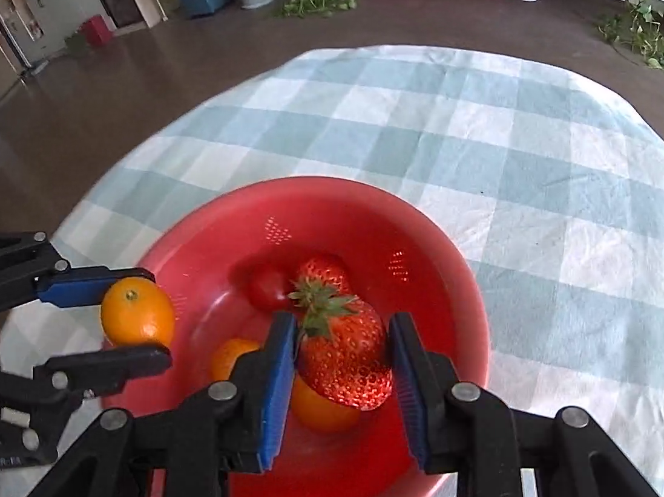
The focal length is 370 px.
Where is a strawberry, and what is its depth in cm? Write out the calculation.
Position in the image: (341, 358)
Opposite edges: (299, 348), (385, 340)
Apparent size = sqrt((385 - 299)^2 + (348 - 340)^2) = 86 px
True size: about 2.7 cm
Distance from the camera = focal length * true size / apparent size = 370 * 2.7 / 86 = 11.6 cm
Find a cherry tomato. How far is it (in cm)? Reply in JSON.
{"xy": [267, 288], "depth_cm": 21.4}
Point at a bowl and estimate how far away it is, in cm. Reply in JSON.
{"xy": [332, 492], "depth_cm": 13.7}
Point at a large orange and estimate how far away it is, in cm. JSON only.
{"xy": [136, 309], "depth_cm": 13.3}
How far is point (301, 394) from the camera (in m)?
0.168
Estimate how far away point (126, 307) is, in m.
0.132
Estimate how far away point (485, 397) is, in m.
0.074
